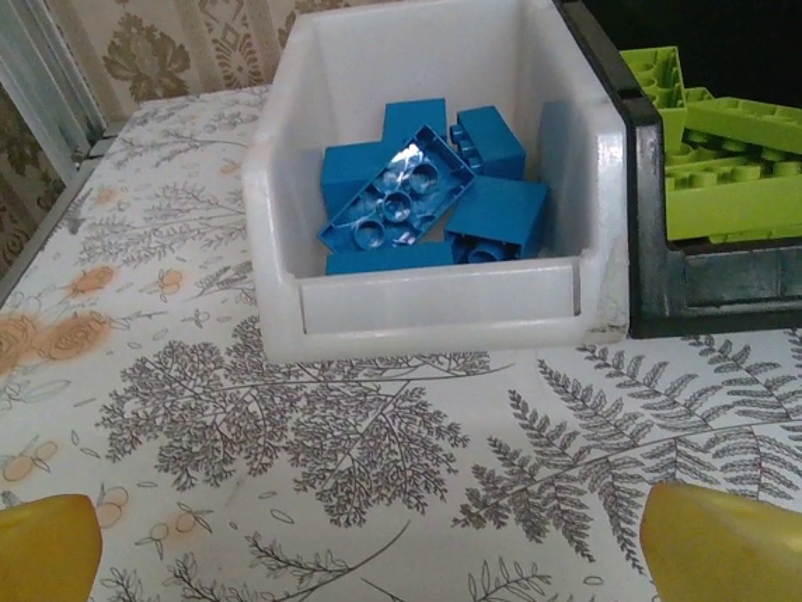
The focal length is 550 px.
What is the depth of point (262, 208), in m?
0.183
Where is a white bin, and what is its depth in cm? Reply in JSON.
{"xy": [498, 47], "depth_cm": 26.8}
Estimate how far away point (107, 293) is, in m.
0.272
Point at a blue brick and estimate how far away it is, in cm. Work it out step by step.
Pixel: (426, 254)
Opposite edges: (327, 264), (452, 252)
Apparent size = sqrt((452 - 327)**2 + (264 - 252)**2) = 126 px
True size ~ 4.7 cm
Depth = focal length * true size / apparent size = 550 * 4.7 / 126 = 20.5 cm
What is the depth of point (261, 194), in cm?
18.2
